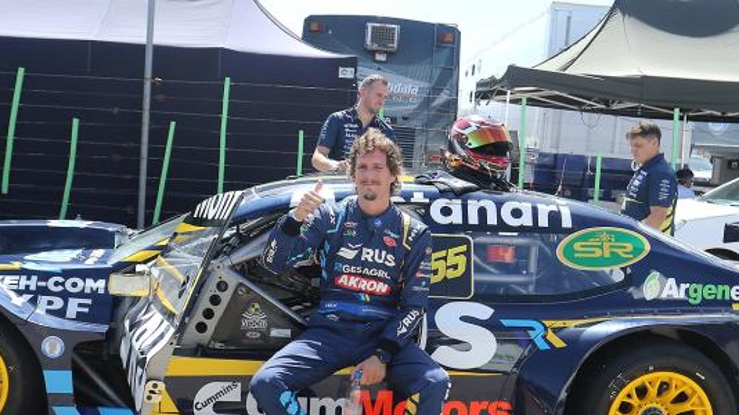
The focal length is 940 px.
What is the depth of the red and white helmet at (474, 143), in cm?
414.5
